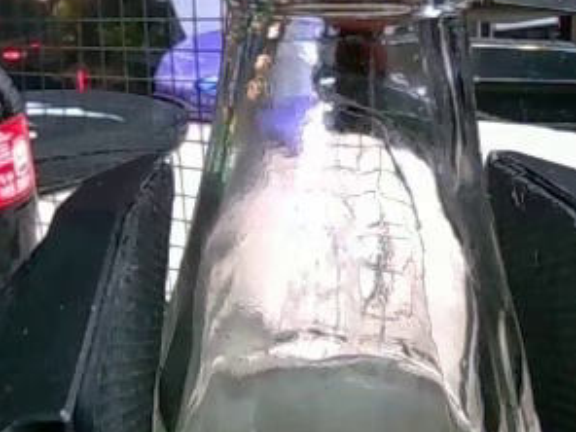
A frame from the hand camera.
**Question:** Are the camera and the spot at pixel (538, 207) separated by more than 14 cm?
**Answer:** no

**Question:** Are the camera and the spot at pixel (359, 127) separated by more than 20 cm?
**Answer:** no

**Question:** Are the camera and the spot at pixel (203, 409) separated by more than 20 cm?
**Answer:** no

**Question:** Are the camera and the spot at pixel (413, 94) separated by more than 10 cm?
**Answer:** no

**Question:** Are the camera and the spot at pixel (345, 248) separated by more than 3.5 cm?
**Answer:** yes

